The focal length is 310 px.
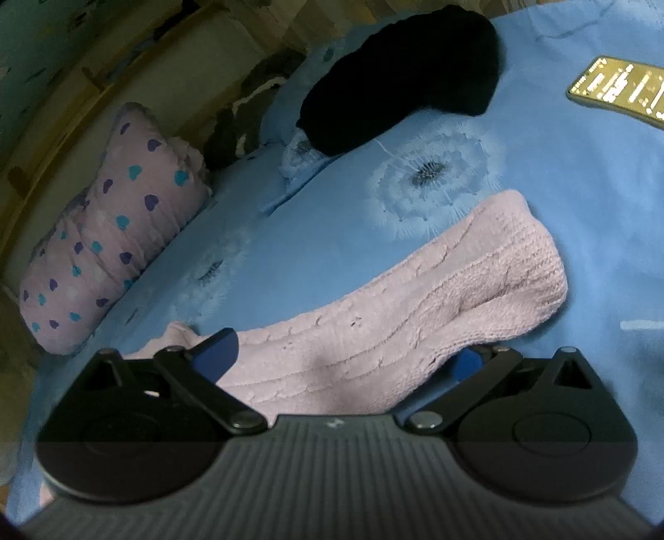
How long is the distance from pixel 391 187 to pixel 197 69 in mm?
1259

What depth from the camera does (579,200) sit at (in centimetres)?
13.4

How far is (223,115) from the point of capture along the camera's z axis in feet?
3.497

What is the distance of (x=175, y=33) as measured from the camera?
874 mm

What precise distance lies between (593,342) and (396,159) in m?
0.247

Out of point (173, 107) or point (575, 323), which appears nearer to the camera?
point (575, 323)

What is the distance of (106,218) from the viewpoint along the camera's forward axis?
666mm

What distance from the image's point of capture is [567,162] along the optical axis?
0.496 ft

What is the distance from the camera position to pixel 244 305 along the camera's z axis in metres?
0.282

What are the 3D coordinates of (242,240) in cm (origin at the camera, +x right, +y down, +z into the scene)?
(-12.7, -2.1, 40.4)

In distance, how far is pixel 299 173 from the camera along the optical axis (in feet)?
1.341

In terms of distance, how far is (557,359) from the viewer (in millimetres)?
68

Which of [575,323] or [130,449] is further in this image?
[575,323]

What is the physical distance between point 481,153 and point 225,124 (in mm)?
1064

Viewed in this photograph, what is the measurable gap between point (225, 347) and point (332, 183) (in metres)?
0.266

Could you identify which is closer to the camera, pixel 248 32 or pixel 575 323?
pixel 575 323

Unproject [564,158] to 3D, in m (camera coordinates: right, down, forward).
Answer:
(0.150, -0.064, 0.155)

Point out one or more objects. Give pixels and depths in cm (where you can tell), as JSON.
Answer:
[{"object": "black garment", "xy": [399, 74], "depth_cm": 33.5}, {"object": "bedspread", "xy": [581, 187], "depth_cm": 13.6}, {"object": "phone", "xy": [618, 87]}]
